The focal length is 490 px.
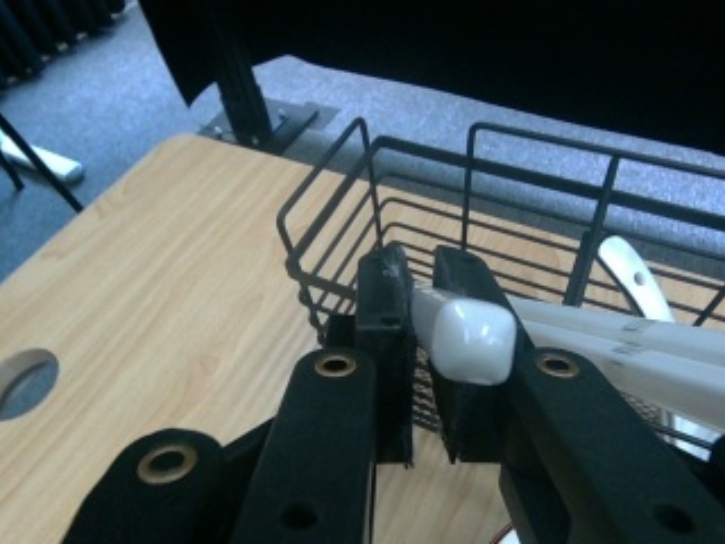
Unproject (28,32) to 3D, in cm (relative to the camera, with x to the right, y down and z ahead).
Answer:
(-121.2, -86.7, 179.5)

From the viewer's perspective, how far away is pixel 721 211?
1.130 meters

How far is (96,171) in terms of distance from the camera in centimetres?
145.6

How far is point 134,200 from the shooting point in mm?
414

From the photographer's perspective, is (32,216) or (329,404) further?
(32,216)

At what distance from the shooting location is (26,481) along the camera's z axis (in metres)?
0.276

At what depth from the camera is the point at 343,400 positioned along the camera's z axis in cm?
6.7

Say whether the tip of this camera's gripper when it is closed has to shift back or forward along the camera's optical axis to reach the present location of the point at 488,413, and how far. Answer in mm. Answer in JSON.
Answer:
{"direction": "back", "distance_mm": 35}

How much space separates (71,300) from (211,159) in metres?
0.163

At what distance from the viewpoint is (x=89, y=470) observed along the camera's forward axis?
27.6cm

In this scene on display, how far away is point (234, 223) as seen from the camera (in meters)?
0.384

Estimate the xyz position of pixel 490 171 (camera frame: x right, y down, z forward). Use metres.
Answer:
(0.052, -0.041, 0.201)

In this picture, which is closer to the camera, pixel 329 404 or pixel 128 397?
pixel 329 404

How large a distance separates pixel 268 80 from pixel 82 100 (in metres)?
0.657

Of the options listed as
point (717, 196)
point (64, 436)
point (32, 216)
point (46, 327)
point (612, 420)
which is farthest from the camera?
point (32, 216)

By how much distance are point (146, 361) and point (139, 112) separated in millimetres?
1554

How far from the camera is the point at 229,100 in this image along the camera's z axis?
1377 mm

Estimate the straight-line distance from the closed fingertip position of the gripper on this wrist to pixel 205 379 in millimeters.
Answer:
226

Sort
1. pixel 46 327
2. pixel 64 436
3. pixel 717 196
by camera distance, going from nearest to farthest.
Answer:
1. pixel 64 436
2. pixel 46 327
3. pixel 717 196

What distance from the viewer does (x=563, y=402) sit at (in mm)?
65

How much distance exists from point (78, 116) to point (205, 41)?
26.84 inches

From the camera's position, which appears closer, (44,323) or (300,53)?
(44,323)

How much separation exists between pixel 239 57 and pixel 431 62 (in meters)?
0.509

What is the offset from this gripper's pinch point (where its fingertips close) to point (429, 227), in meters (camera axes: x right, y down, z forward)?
(0.037, -0.040, 0.248)

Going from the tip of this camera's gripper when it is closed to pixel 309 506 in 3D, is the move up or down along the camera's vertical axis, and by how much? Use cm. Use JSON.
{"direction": "down", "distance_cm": 1.6}

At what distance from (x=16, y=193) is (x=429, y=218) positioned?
59.00 inches

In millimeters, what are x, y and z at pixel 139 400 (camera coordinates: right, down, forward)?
(-135, 78, 300)
